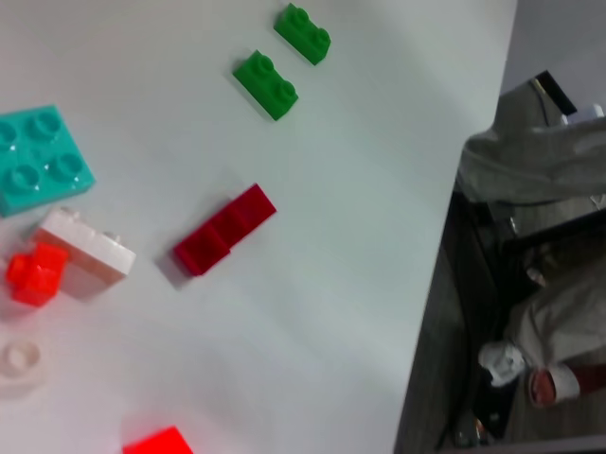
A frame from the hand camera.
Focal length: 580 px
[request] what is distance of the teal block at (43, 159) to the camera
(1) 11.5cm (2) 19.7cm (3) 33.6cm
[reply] 2
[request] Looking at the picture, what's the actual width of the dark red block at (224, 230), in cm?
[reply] 1.5cm.
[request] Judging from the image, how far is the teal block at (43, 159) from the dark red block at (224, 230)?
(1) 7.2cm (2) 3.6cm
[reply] 1
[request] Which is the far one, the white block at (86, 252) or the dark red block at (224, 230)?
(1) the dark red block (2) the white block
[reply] 1
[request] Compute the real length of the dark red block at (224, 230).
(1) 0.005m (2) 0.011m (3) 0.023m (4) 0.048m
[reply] 4
